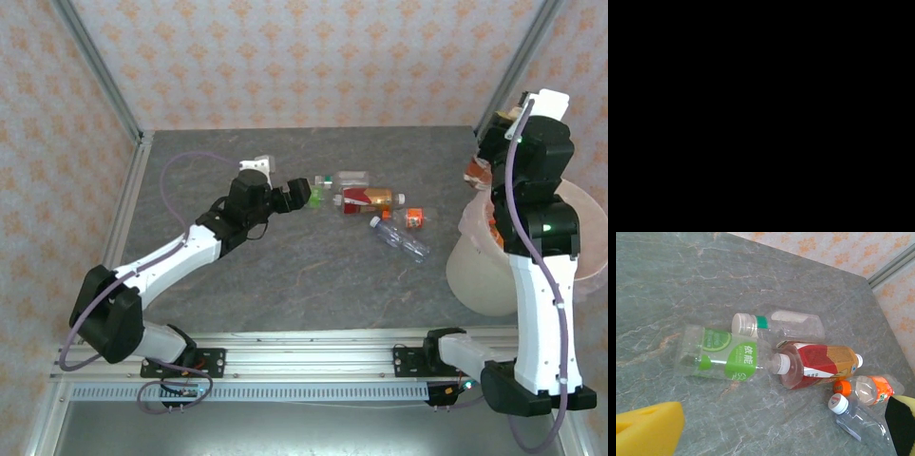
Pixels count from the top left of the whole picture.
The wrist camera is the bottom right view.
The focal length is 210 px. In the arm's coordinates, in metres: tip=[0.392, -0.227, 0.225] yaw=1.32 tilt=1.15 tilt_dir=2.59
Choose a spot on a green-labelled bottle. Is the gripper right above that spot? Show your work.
Green-labelled bottle: pixel (721, 354)
Going straight down, the gripper lands at: (686, 446)
Offset right in the picture ≈ 0.006 m
Offset up in the picture ≈ 0.097 m
Picture right, in the arm's axes = (cos(yaw), sin(yaw)) = (cos(1.32), sin(1.32)) = (0.248, 0.969)
Picture up, in the arm's axes = (-sin(yaw), cos(yaw)) = (-0.969, 0.248)
Move = offset right * picture right + offset up * picture up = 0.006 * (0.248, 0.969) + 0.097 * (-0.969, 0.248) = (-0.093, 0.030) m
Goal = tip + move = (0.392, -0.227) + (-0.093, 0.030) = (0.299, -0.197) m
Distance to move = sqrt((-0.093)^2 + 0.030^2) = 0.098 m
Lined up (within 0.02 m)? 0.098 >= 0.02, so no
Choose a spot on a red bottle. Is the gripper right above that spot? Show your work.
Red bottle: pixel (818, 364)
Going straight down, the gripper lands at: (686, 446)
Offset right in the picture ≈ 0.153 m
Offset up in the picture ≈ 0.115 m
Picture right, in the arm's axes = (cos(yaw), sin(yaw)) = (cos(1.32), sin(1.32)) = (0.248, 0.969)
Picture up, in the arm's axes = (-sin(yaw), cos(yaw)) = (-0.969, 0.248)
Move = offset right * picture right + offset up * picture up = 0.153 * (0.248, 0.969) + 0.115 * (-0.969, 0.248) = (-0.073, 0.177) m
Goal = tip + move = (0.392, -0.227) + (-0.073, 0.177) = (0.319, -0.050) m
Distance to move = sqrt((-0.073)^2 + 0.177^2) = 0.191 m
Lined up (within 0.02 m)? 0.191 >= 0.02, so no
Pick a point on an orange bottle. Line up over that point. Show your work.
Orange bottle: pixel (870, 389)
Going straight down, the gripper lands at: (686, 446)
Offset right in the picture ≈ 0.297 m
Offset up in the picture ≈ 0.107 m
Picture right, in the arm's axes = (cos(yaw), sin(yaw)) = (cos(1.32), sin(1.32)) = (0.248, 0.969)
Picture up, in the arm's axes = (-sin(yaw), cos(yaw)) = (-0.969, 0.248)
Move = offset right * picture right + offset up * picture up = 0.297 * (0.248, 0.969) + 0.107 * (-0.969, 0.248) = (-0.030, 0.314) m
Goal = tip + move = (0.392, -0.227) + (-0.030, 0.314) = (0.362, 0.087) m
Distance to move = sqrt((-0.030)^2 + 0.314^2) = 0.315 m
Lined up to begin with (within 0.02 m)? 0.315 >= 0.02, so no
